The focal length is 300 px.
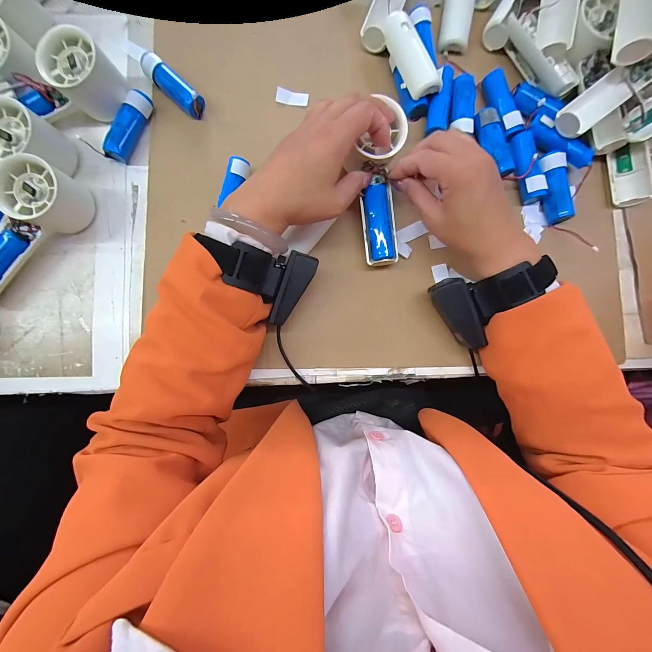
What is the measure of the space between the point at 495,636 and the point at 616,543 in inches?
3.89

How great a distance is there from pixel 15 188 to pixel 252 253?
234 mm

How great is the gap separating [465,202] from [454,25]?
0.800 feet

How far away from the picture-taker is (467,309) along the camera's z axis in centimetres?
28.2

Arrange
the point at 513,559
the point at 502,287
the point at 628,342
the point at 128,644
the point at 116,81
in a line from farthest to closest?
1. the point at 628,342
2. the point at 116,81
3. the point at 502,287
4. the point at 513,559
5. the point at 128,644

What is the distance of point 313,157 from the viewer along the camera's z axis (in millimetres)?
230

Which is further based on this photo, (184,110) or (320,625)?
(184,110)

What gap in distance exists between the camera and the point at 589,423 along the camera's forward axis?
24.6 cm

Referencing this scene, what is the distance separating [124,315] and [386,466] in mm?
292

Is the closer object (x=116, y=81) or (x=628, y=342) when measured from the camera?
(x=116, y=81)

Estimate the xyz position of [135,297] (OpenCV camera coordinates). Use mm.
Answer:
(-201, -30, 311)

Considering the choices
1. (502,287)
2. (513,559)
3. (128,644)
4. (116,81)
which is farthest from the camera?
(116,81)

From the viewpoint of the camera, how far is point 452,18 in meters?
0.33

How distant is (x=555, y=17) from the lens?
309mm

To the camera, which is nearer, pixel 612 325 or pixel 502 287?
pixel 502 287

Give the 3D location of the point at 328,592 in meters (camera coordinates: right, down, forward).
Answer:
(0.001, 0.139, 0.158)

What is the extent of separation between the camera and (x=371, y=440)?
0.26 m

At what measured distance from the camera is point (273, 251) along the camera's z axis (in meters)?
0.25

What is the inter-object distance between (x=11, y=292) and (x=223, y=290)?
252 mm

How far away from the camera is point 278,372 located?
310 mm

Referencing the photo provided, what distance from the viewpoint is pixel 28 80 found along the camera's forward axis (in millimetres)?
272

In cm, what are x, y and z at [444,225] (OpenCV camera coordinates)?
(10.4, -8.9, 26.4)
